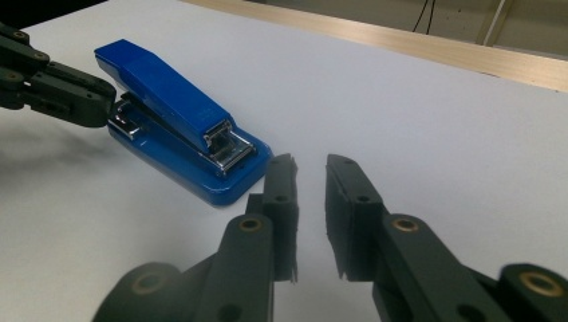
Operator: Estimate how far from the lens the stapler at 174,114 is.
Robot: approx. 16.4 centimeters
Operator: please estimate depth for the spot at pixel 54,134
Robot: approx. 22.5 centimeters
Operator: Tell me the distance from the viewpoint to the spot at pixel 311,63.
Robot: approx. 27.0 centimeters
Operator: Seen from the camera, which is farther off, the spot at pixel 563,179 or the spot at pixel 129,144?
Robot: the spot at pixel 129,144
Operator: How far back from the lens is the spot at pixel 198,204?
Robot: approx. 16.6 centimeters
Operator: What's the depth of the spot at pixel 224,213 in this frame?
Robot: approx. 16.0 centimeters
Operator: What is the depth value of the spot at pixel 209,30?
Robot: approx. 35.0 centimeters
